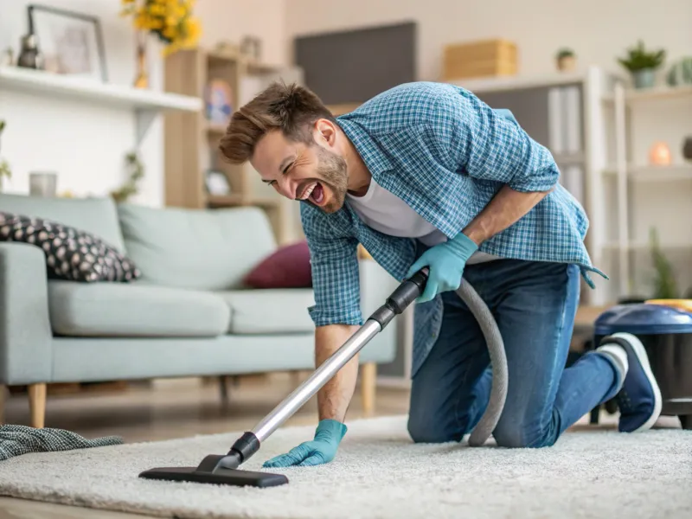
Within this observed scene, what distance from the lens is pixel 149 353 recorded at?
10.2 ft

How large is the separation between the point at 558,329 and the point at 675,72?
3.64m

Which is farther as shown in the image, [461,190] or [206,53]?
[206,53]

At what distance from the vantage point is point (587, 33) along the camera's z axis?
233 inches

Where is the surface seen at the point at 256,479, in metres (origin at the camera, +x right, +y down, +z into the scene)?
(-0.14, 0.35, 1.62)

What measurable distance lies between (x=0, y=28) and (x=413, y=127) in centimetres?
304

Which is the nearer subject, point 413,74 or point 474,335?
point 474,335

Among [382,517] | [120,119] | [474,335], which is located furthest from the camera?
[120,119]

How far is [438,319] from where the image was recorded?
237cm

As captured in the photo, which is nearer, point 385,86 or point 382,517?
point 382,517

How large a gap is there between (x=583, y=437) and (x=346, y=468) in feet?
2.79

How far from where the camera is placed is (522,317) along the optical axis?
223cm

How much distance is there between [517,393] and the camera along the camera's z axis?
223 cm

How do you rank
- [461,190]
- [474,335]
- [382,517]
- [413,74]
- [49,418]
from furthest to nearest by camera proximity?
[413,74] → [49,418] → [474,335] → [461,190] → [382,517]

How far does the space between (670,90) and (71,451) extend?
4211 mm

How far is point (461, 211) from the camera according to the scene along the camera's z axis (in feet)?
6.56

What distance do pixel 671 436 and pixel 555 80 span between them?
3.60 meters

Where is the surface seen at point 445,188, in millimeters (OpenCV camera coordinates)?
(194, -139, 1956)

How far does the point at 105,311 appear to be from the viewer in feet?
9.65

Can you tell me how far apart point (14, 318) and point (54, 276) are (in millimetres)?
298

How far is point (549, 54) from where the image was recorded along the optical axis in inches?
238

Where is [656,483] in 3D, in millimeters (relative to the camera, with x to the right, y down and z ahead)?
(520, 375, 1688)

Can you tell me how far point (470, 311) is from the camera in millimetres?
2365
